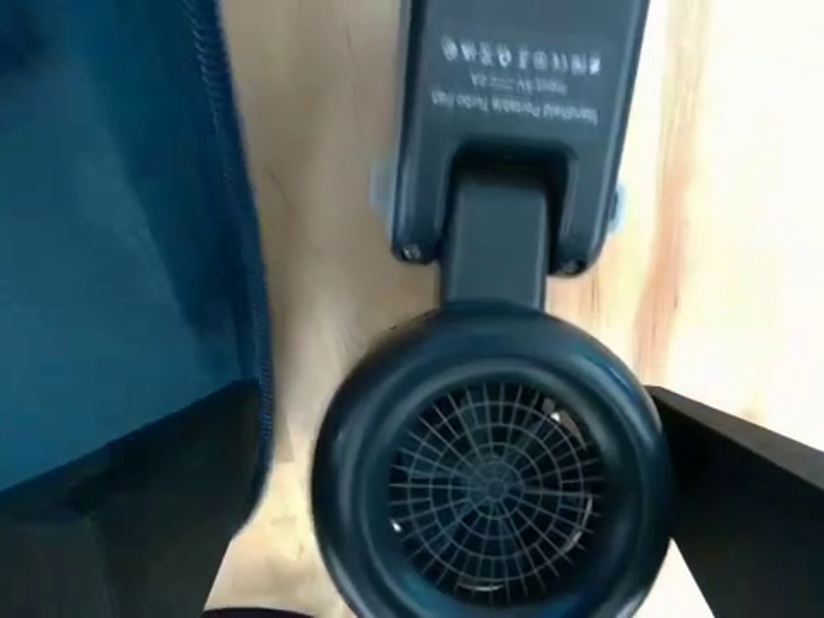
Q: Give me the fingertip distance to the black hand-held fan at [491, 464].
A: 29 millimeters.
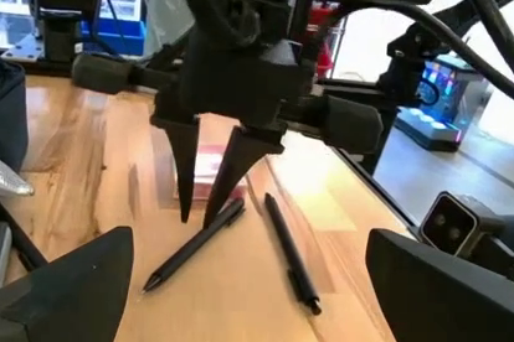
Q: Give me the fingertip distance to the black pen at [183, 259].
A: 186 millimeters.
